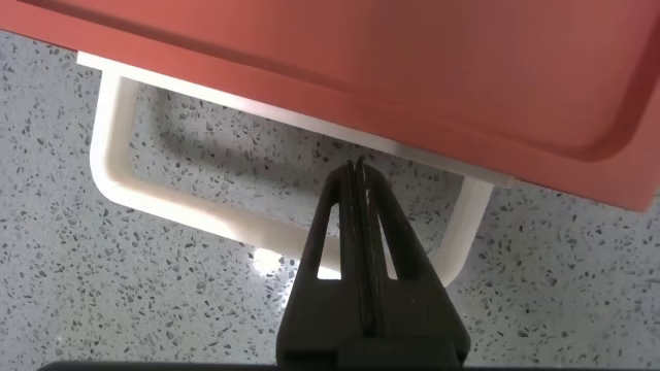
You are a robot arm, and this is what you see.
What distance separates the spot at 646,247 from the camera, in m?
About 0.161 meters from the camera.
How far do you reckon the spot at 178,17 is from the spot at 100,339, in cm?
It comes to 19.1 centimeters.
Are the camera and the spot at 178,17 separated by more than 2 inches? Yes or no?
yes
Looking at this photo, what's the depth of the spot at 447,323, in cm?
Close to 6.6 centimeters.
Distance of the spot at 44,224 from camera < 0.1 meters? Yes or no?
no
